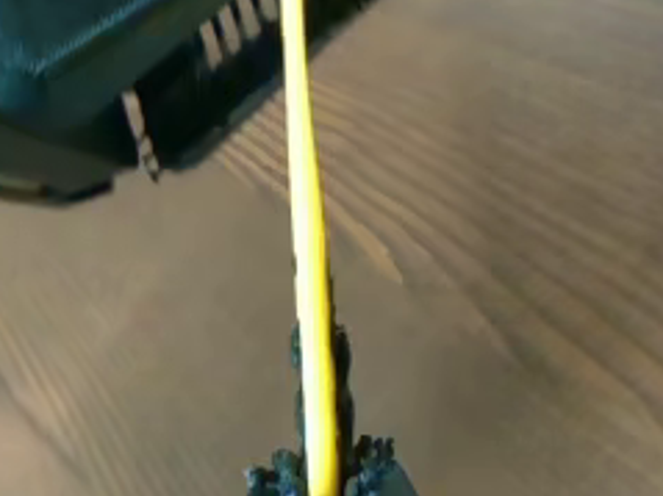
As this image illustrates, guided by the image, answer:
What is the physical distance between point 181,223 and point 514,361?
249 millimetres

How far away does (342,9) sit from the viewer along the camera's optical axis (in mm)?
183

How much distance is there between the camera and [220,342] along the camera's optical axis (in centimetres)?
47.9

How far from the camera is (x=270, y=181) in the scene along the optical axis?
53.1 cm

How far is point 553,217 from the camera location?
413 mm

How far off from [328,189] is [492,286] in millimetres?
128

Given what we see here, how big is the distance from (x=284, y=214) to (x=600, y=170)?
178 mm

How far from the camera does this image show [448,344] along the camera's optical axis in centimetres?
40.5

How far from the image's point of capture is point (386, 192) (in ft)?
1.567

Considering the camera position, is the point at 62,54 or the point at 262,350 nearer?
the point at 62,54

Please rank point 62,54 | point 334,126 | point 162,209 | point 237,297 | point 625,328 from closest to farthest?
1. point 62,54
2. point 625,328
3. point 237,297
4. point 334,126
5. point 162,209

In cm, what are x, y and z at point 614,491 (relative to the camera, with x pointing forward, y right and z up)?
(33.3, 10.3, -8.9)

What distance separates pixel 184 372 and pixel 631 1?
0.994 feet

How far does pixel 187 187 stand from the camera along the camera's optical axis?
0.573 metres

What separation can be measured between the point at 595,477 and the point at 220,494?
6.88 inches

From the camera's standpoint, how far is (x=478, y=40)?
0.508 meters

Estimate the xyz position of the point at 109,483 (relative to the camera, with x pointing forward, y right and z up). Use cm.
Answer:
(46.3, -11.4, -12.1)

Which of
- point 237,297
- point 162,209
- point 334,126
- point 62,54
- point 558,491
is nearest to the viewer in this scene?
point 62,54

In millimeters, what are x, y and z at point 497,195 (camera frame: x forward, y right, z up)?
(438, 80, 26)

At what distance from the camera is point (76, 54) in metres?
0.109

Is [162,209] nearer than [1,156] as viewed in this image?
No

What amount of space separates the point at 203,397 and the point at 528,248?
0.591 ft

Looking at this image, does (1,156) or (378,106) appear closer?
(1,156)
